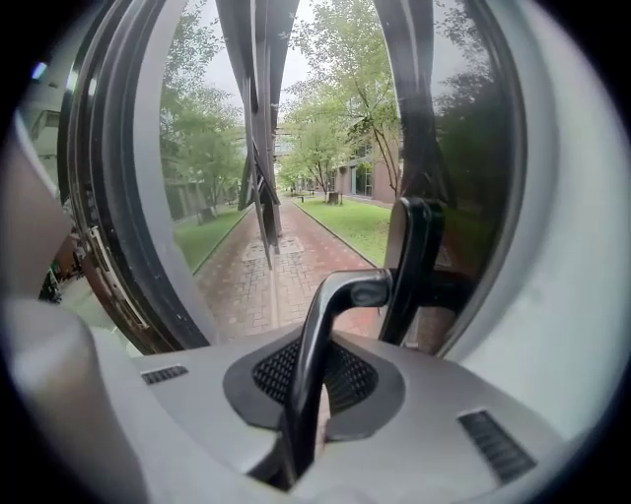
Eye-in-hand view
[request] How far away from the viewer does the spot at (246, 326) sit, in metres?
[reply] around 1.33 metres
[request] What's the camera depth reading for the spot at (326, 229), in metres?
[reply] around 3.86 metres
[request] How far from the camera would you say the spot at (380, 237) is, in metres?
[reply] around 3.15 metres
